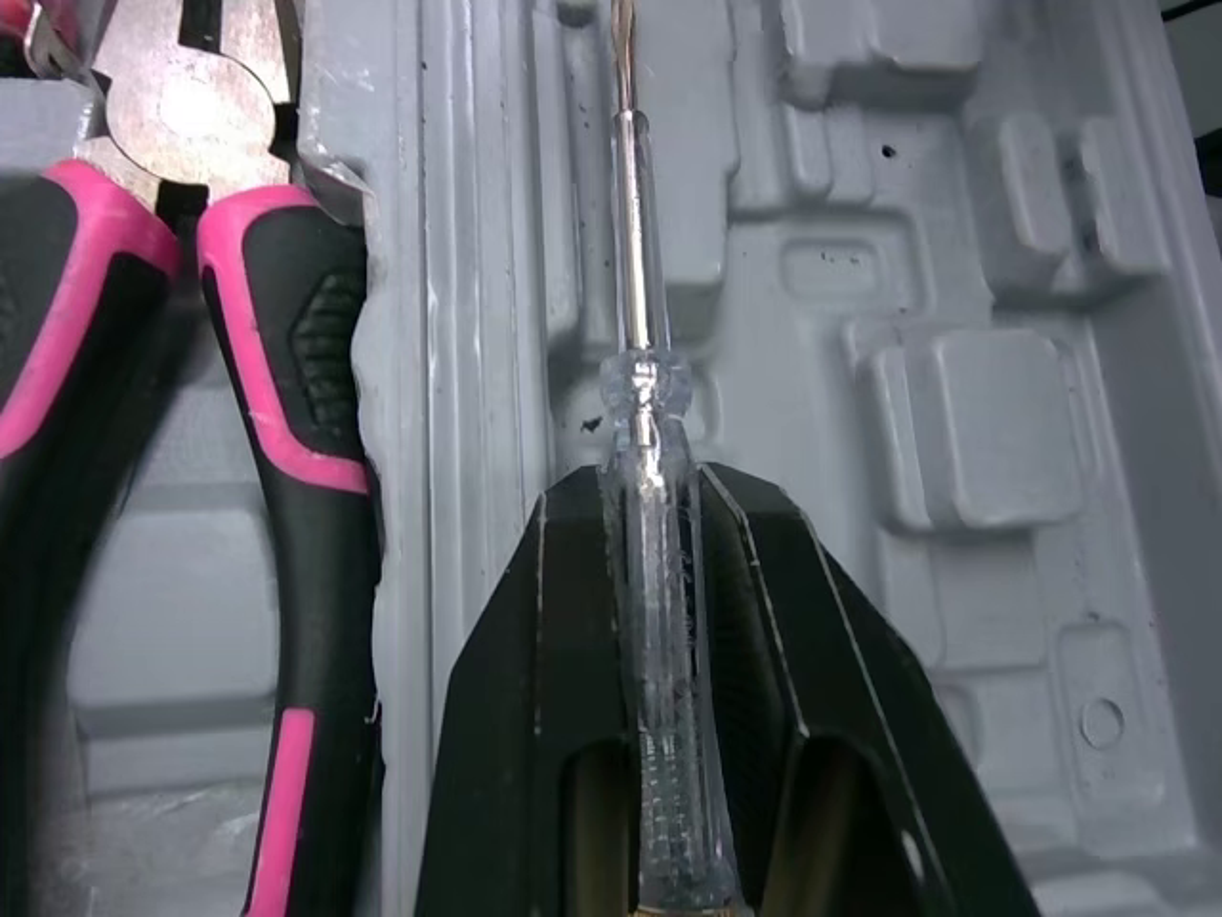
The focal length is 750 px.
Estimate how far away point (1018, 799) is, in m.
0.12
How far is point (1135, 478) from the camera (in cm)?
13.4
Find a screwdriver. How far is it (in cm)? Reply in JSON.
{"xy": [638, 362], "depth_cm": 10.0}
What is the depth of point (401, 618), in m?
0.10
